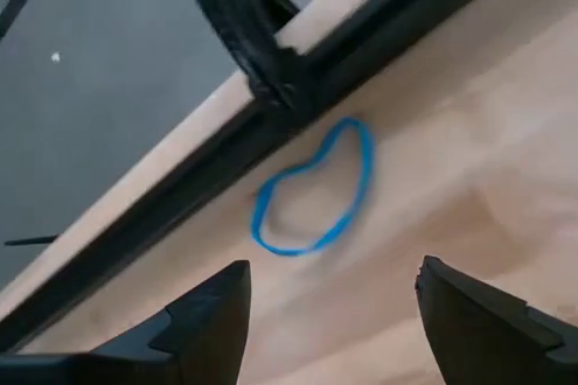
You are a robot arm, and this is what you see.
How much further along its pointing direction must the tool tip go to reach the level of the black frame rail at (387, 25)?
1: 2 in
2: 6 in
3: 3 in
3

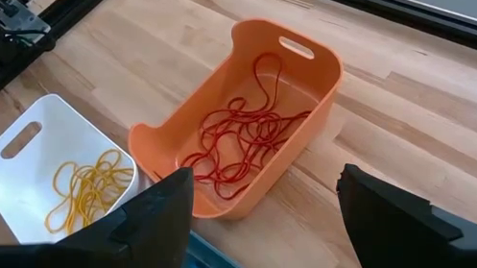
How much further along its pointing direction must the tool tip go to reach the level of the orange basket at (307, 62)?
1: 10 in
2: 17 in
1

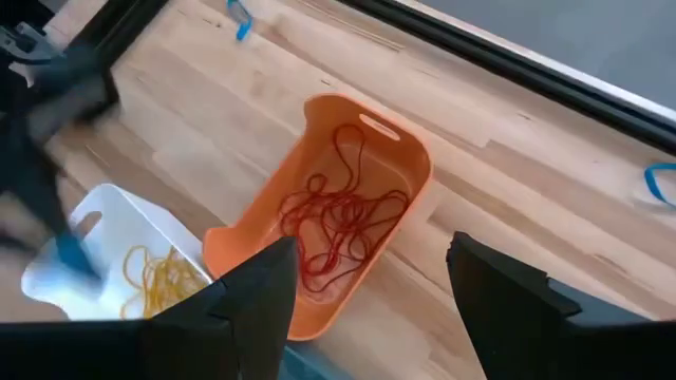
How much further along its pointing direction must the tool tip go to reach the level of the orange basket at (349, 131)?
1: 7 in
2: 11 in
2

